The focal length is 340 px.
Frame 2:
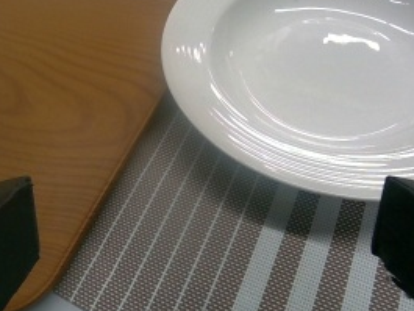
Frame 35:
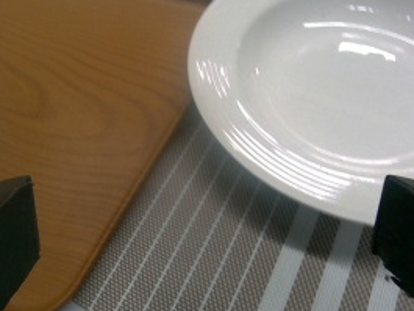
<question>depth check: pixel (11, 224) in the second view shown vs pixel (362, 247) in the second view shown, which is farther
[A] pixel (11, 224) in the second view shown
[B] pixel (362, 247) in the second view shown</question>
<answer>[B] pixel (362, 247) in the second view shown</answer>
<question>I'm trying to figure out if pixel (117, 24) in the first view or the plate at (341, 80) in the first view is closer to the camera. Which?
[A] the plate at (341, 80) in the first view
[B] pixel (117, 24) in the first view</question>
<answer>[A] the plate at (341, 80) in the first view</answer>
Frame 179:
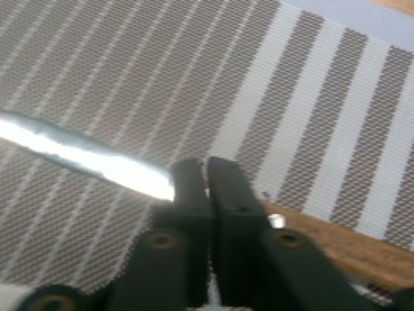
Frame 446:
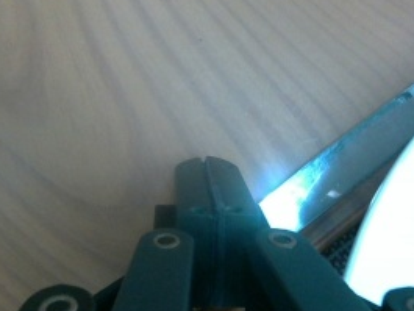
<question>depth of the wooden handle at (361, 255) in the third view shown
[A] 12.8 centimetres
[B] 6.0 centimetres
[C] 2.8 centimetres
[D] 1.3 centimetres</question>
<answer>[A] 12.8 centimetres</answer>
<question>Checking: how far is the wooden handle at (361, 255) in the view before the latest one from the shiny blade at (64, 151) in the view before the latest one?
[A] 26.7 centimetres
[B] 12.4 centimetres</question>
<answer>[B] 12.4 centimetres</answer>
